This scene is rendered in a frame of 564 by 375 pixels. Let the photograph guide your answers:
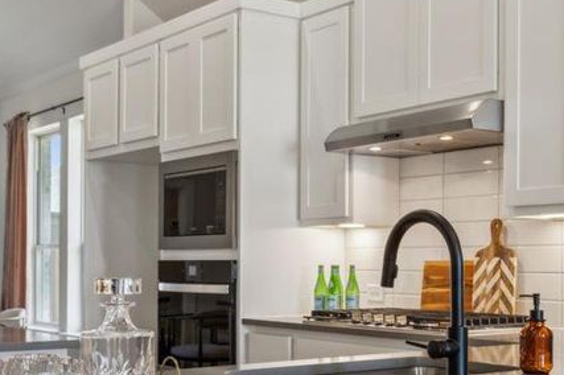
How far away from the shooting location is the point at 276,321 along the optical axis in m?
3.82

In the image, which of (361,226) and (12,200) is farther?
(12,200)

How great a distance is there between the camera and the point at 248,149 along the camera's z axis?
13.5 ft

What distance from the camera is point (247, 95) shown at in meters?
4.12

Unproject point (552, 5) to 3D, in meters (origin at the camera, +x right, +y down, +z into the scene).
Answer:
(0.92, -0.61, 3.05)

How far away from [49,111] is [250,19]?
366 centimetres

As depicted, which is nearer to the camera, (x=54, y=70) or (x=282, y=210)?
(x=282, y=210)

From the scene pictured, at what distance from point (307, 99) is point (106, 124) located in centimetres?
163

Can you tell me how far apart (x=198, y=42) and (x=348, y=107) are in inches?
36.2

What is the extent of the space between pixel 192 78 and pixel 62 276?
296cm

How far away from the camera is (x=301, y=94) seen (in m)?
4.25

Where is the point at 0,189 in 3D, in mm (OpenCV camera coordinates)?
(-2651, 24, 8408)

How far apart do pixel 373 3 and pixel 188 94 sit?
3.88ft

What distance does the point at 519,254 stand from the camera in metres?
3.56

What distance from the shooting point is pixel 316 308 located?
4132 mm

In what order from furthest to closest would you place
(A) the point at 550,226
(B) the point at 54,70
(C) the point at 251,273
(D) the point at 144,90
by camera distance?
(B) the point at 54,70, (D) the point at 144,90, (C) the point at 251,273, (A) the point at 550,226

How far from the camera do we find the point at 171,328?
179 inches

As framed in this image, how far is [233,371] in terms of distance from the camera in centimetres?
210

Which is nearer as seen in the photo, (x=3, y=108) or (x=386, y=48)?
(x=386, y=48)

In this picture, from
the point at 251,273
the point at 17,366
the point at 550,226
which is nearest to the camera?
the point at 17,366

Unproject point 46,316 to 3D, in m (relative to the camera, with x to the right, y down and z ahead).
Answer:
(-1.97, 1.08, 7.41)

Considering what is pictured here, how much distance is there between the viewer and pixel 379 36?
146 inches

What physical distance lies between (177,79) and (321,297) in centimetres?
138
